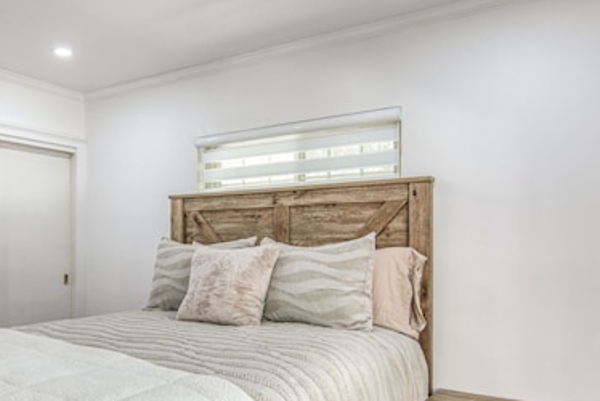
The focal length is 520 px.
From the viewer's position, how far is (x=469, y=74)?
269 centimetres

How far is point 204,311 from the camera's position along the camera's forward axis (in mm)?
2433

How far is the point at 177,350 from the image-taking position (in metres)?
1.80

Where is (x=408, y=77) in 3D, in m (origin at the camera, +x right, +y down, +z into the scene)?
(0.54, -0.62, 2.84)

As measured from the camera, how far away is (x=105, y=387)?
1194mm

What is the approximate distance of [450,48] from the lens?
9.04 ft

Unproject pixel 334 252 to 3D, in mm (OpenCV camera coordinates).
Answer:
(158, 258, 2545)

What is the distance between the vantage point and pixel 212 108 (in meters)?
3.45

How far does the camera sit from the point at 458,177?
8.75 ft

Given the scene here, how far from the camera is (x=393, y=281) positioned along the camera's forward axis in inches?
99.7

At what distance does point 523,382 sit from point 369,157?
1338 millimetres

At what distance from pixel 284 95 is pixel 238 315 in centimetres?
143

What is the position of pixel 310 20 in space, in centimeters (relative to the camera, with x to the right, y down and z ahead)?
(4, -93, 285)

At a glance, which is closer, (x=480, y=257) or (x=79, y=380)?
(x=79, y=380)

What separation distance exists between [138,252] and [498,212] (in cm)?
237

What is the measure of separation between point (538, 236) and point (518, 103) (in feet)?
2.01

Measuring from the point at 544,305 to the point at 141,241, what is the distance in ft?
8.33

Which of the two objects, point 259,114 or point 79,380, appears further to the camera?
point 259,114

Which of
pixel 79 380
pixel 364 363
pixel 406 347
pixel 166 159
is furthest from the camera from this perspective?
pixel 166 159

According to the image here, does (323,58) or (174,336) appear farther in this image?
(323,58)

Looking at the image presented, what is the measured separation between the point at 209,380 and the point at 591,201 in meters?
1.88

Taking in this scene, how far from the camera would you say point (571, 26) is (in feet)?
8.29

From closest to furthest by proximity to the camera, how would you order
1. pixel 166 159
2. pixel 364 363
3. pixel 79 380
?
1. pixel 79 380
2. pixel 364 363
3. pixel 166 159
